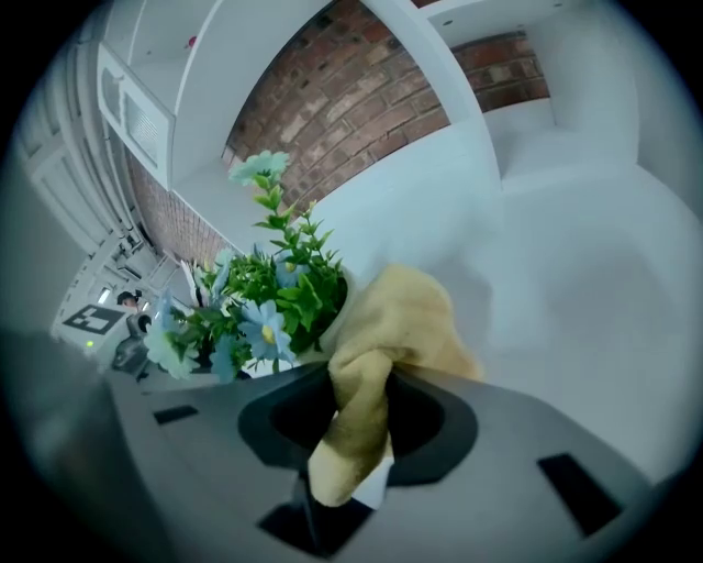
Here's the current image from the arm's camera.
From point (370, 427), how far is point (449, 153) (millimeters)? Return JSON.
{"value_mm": 463}

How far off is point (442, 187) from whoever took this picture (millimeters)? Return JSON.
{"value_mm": 266}

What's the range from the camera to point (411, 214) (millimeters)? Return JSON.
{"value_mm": 291}

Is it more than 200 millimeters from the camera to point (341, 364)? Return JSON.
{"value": false}

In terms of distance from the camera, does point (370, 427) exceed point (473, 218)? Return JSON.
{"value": false}

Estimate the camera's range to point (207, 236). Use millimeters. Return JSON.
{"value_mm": 1163}

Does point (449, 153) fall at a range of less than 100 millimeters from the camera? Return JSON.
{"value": false}

